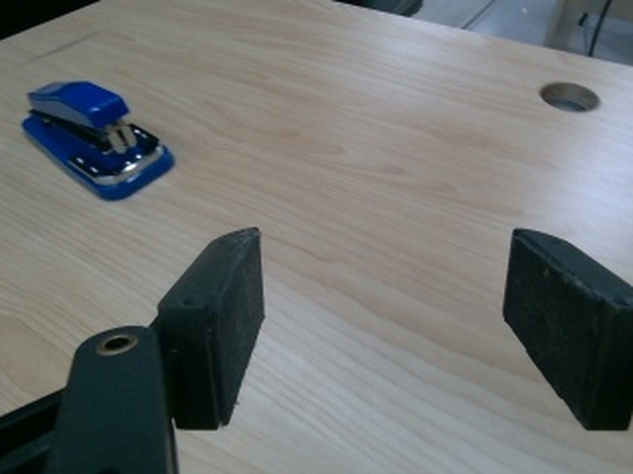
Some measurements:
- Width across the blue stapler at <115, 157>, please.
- ~9.3 centimeters.
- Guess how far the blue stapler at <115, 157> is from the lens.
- ~29.4 centimeters.
